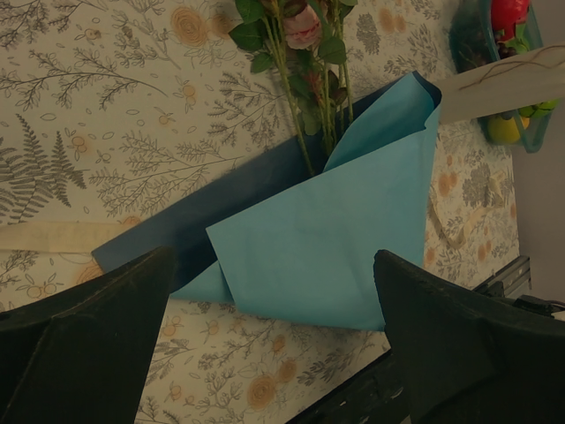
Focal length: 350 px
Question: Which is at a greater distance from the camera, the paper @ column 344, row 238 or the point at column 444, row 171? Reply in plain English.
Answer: The point at column 444, row 171 sits farther back.

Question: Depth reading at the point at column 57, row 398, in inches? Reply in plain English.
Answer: Around 2.9 inches.

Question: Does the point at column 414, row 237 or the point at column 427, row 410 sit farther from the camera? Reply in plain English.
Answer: It would be the point at column 414, row 237.

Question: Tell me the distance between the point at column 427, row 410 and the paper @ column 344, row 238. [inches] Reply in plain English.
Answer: About 10.8 inches.

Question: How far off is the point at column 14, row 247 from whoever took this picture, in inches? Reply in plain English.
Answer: I'd estimate 10.2 inches.

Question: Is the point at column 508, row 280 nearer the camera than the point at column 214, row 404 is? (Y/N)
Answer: N

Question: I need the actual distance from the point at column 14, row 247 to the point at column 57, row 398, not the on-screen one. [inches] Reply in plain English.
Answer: It comes to 9.4 inches.

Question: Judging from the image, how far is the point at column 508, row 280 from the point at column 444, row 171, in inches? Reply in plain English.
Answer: The distance is about 15.9 inches.

